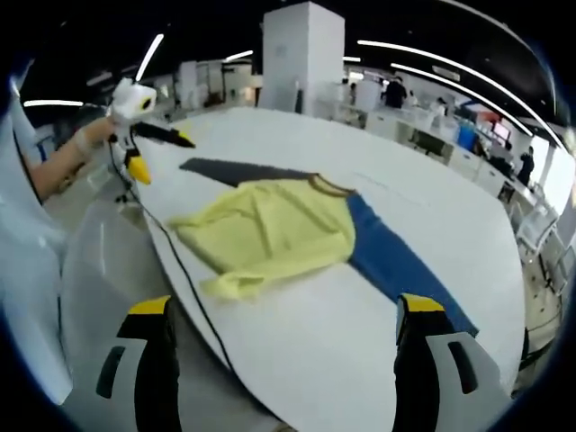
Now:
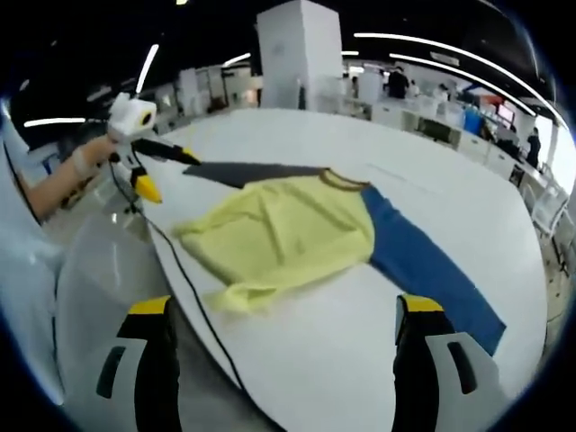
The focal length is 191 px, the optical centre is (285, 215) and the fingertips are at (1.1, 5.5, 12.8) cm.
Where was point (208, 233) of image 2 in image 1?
[203, 227]
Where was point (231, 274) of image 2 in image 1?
[224, 264]
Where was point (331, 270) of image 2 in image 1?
[313, 266]
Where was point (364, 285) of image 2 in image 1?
[343, 283]
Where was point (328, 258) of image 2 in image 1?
[312, 256]
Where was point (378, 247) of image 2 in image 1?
[357, 250]
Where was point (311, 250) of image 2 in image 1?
[297, 248]
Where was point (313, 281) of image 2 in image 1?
[297, 275]
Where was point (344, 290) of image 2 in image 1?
[324, 285]
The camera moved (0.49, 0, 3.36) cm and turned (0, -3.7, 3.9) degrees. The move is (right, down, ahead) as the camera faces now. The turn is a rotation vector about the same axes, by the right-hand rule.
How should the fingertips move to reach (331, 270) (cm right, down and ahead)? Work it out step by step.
Match in image 1: (313, 266)
Lens distortion: small
With the camera's turn undone = (313, 266) rotated by (0, 3.7, -3.9) degrees = (329, 264)
Shift in y = 264 - 270 = -6 px, too small to triangulate
Depth: about 25.5 cm
Right of the camera: about 6.5 cm
Down from the camera: about 7.7 cm
From the fingertips = (right, down, depth) - fingertips = (6.5, 7.7, 25.5) - (1.1, 5.5, 12.8) = (5.4, 2.2, 12.7) cm
Would closing now pinch that exact spot? no
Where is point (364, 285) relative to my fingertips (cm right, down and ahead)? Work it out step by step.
Match in image 1: (343, 283)
Lens distortion: too large to triangulate
Depth: about 24.2 cm
Right of the camera: about 11.3 cm
Down from the camera: about 10.0 cm
From the fingertips = (right, down, depth) - fingertips = (11.3, 10.0, 24.2) - (1.1, 5.5, 12.8) = (10.2, 4.5, 11.4) cm
Would closing now pinch that exact spot? no
